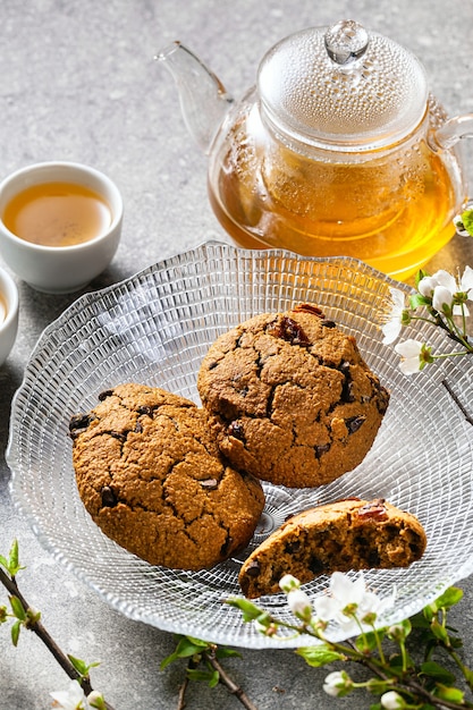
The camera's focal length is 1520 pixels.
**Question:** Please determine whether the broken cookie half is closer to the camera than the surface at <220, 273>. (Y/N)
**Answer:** Y.

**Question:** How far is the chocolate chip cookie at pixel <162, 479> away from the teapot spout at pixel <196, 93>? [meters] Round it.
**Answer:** 0.24 metres.

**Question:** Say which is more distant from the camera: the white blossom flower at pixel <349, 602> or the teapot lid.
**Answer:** The teapot lid.

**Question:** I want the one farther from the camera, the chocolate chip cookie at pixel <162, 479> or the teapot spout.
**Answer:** The teapot spout.

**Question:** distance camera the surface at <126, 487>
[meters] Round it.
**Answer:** 0.62 metres.

